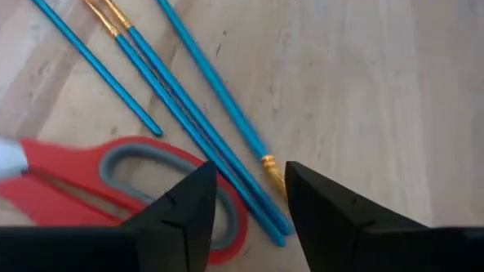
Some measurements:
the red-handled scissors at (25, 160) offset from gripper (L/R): Left: 90 millimetres.
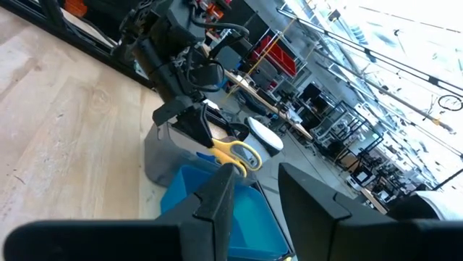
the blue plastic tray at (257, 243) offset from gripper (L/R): Right: 32 millimetres.
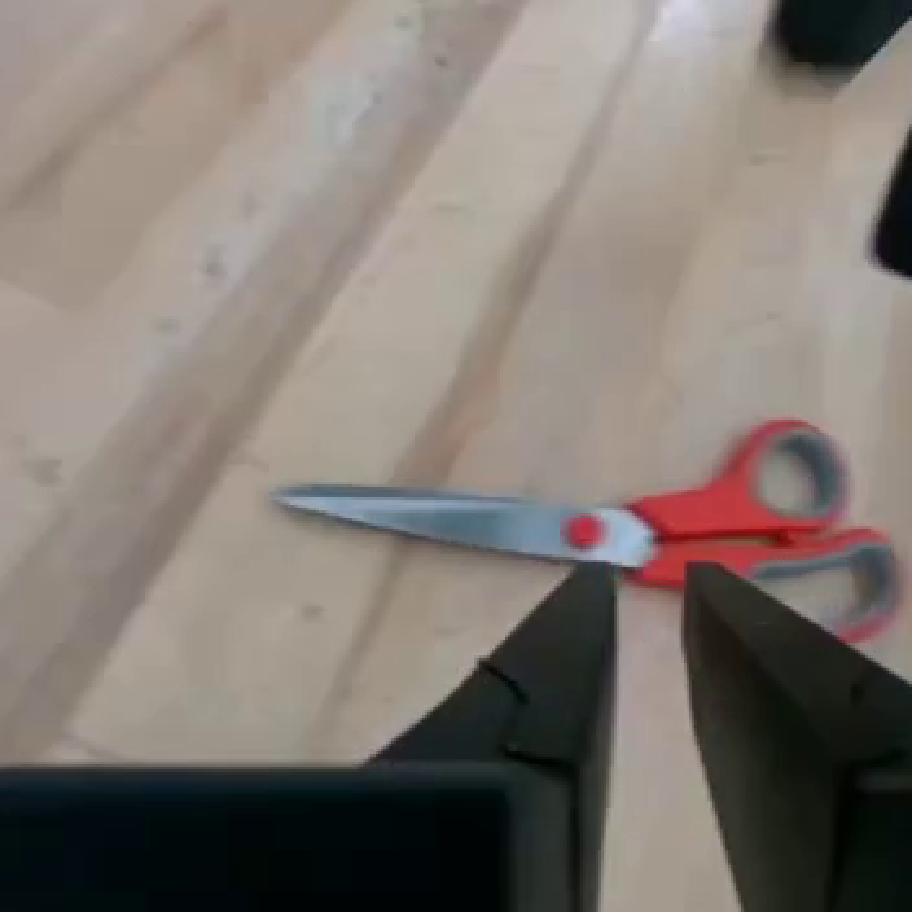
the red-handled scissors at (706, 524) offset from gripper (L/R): Right: 31 millimetres.
